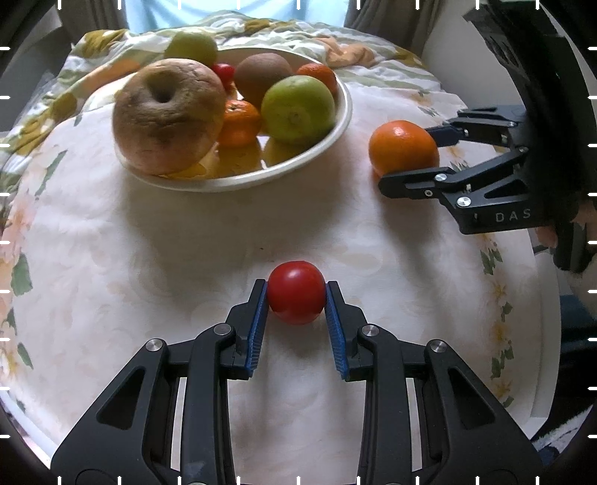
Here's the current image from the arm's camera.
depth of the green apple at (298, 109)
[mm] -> 135 mm
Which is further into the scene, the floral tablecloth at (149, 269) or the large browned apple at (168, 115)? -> The floral tablecloth
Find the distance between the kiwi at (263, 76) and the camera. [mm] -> 158 mm
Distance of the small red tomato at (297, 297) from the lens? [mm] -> 104 mm
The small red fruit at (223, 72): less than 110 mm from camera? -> Nope
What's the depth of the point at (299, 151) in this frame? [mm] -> 161 mm
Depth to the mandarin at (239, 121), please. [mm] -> 141 mm
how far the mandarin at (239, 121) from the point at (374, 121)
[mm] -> 137 mm
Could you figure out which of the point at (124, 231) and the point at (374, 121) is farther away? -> The point at (374, 121)
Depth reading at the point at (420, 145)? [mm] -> 137 mm
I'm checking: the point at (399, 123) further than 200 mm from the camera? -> Nope
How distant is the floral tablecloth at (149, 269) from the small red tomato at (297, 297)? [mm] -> 99 mm
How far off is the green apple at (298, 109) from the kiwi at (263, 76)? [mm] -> 61 mm
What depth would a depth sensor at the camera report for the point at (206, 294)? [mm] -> 125 mm
